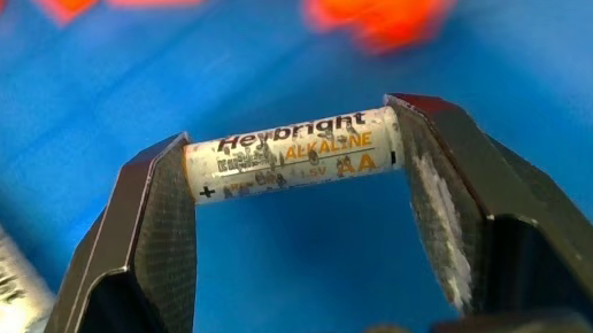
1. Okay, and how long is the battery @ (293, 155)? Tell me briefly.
Approximately 4.5 cm.
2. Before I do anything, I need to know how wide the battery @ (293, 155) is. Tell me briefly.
Approximately 1.3 cm.
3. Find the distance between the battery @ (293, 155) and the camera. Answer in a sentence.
I'd say 9.6 cm.
